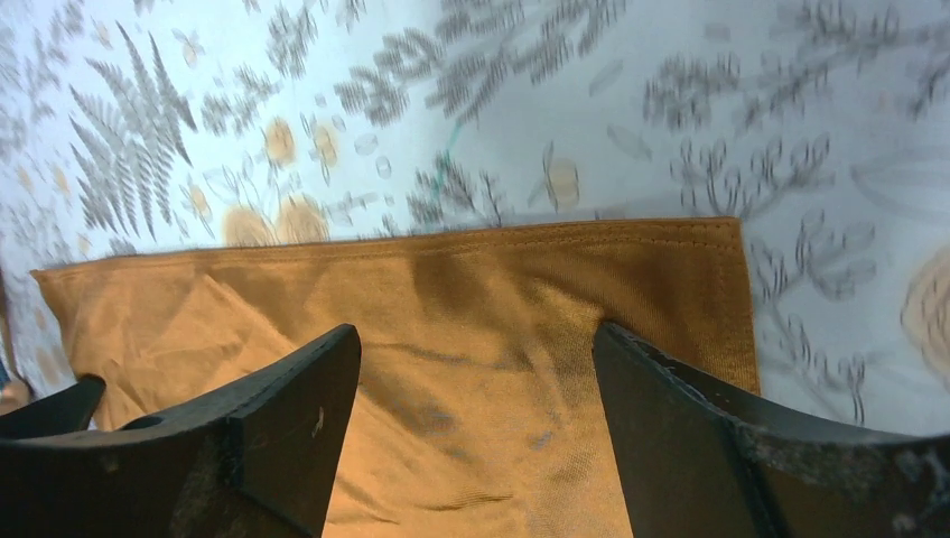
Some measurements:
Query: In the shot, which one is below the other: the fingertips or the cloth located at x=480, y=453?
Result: the cloth located at x=480, y=453
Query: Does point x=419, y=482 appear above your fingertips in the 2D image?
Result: no
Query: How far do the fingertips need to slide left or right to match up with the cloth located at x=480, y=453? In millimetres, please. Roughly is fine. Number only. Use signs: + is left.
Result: -1
